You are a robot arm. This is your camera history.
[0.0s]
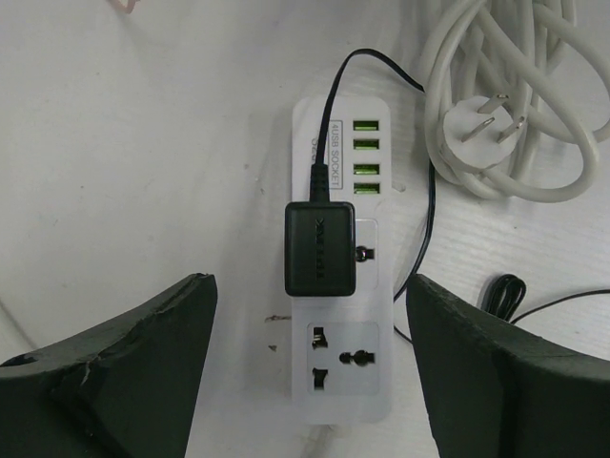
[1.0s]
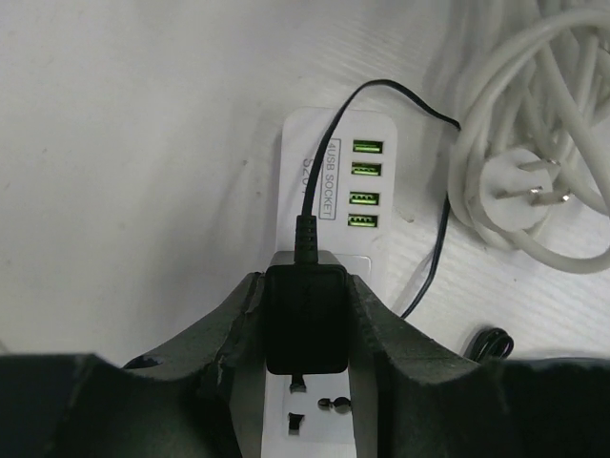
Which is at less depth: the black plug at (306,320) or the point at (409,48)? The black plug at (306,320)
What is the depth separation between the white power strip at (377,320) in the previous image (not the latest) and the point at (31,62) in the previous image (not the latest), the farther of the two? ~4.7 cm
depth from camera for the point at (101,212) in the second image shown ~19.6 cm
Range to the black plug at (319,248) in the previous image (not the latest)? ~15.1 cm
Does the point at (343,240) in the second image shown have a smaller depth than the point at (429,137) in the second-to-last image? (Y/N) Y
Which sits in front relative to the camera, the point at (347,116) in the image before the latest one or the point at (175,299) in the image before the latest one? The point at (175,299) in the image before the latest one
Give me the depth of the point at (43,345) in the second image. ~19.8 cm
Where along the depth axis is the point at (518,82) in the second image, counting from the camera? ~18.3 cm
